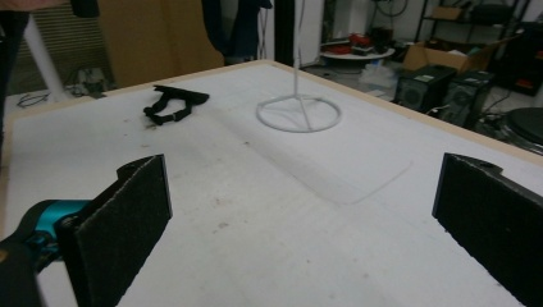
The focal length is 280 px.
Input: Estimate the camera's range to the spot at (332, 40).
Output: The depth is 284.1 centimeters.
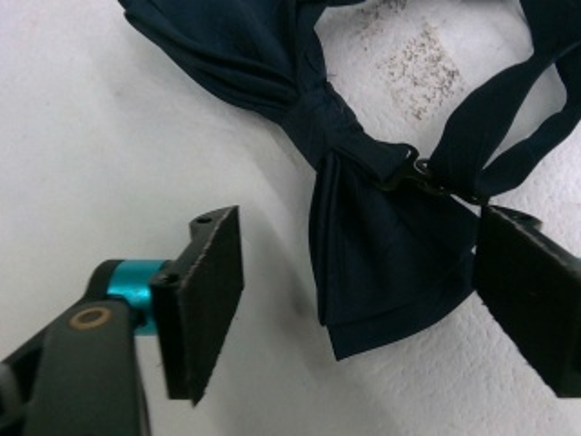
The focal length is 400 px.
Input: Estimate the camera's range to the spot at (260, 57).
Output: The depth is 9.8 centimeters.
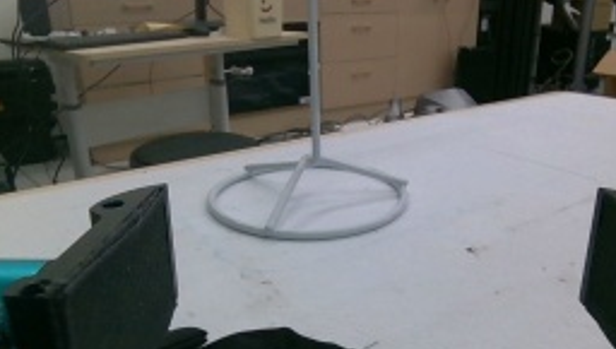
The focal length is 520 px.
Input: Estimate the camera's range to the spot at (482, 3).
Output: The depth is 351.6 centimeters.
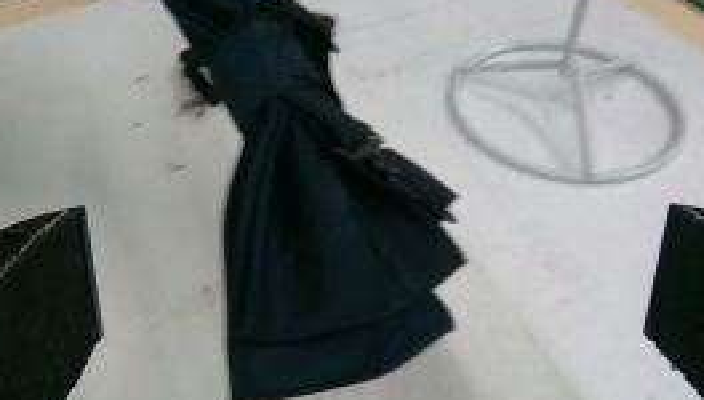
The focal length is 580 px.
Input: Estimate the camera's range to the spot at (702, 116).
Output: The depth is 36.3 centimeters.
